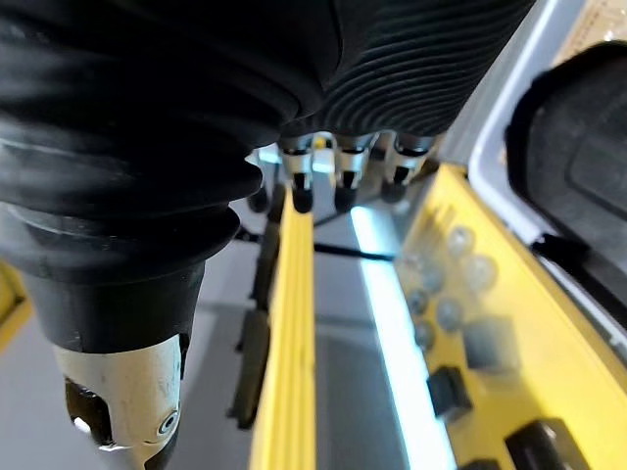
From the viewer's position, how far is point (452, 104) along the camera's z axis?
7.7cm

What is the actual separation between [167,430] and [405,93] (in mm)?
113

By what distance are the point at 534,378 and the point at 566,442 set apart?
0.10 meters

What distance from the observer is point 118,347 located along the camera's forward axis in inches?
2.51

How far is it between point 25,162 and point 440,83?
8.2 centimetres

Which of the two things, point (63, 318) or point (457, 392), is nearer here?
point (63, 318)

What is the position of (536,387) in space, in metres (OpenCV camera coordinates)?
(0.398, 0.243, 0.516)

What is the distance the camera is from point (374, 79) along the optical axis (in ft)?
0.22

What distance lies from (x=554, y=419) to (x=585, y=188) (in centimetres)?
46.8

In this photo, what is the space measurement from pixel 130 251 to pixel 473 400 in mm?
776

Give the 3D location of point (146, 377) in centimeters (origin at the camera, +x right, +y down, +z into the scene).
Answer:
(-4.0, 3.2, 7.2)

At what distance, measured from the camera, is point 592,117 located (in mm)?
208

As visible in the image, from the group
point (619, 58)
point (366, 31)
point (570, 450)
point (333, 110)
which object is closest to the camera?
point (366, 31)

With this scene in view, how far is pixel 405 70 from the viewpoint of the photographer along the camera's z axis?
6.4 centimetres

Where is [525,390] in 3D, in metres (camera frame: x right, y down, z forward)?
(0.391, 0.256, 0.533)

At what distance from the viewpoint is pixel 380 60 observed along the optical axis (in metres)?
0.06

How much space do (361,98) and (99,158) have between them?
0.187ft

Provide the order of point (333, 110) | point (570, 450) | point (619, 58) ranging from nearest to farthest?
point (333, 110) → point (619, 58) → point (570, 450)

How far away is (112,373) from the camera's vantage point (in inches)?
2.63

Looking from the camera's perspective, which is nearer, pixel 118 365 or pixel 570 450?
pixel 118 365

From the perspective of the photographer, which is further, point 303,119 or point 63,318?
point 303,119

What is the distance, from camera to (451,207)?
811 mm

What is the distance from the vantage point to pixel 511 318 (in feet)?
1.90
